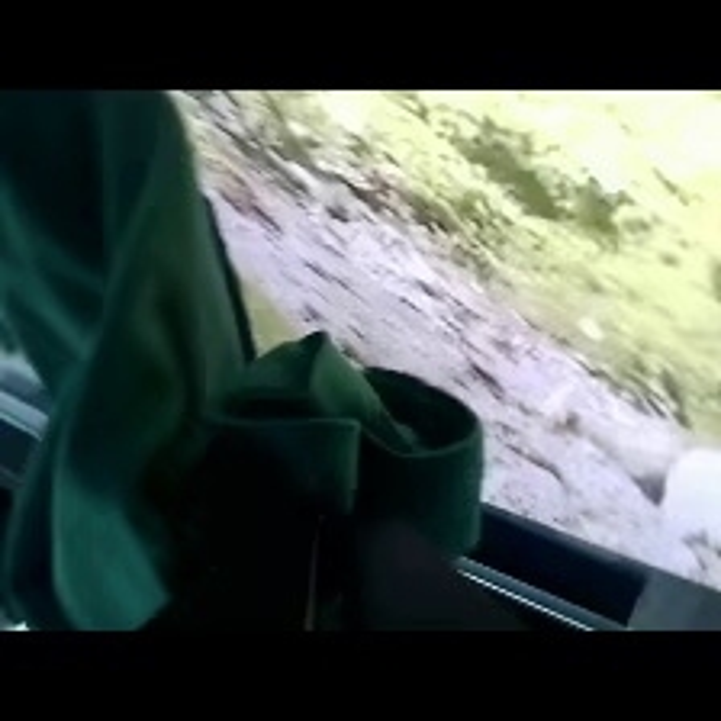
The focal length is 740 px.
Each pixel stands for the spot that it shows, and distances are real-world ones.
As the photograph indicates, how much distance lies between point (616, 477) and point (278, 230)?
6.24 inches

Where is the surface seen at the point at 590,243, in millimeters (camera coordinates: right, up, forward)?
(81, 46, 215)

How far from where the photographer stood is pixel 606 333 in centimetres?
23.0

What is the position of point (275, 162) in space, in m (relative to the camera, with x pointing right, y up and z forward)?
(-0.014, 0.088, 0.274)

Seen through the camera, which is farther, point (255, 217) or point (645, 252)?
point (255, 217)

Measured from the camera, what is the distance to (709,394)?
0.725 feet

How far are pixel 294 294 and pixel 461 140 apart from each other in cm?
11.1

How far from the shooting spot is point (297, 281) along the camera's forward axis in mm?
306

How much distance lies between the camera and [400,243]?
0.259 meters

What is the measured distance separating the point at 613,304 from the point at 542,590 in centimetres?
15.6

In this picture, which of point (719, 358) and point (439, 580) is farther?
point (719, 358)

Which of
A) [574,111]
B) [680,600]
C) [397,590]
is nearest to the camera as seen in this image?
[397,590]

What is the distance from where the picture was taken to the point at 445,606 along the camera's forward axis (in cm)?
12.8

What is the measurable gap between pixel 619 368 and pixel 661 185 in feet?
0.208

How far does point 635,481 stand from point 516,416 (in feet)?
0.152

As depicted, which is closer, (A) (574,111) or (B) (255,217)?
(A) (574,111)

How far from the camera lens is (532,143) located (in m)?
0.208

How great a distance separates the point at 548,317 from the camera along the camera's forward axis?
0.787 feet

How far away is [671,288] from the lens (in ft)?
0.682

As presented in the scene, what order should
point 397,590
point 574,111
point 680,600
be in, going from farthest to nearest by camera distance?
point 680,600
point 574,111
point 397,590

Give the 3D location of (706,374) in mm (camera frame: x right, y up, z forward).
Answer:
(116, 7, 218)

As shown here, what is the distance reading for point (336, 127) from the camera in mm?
247

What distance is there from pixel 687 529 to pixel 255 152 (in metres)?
0.206
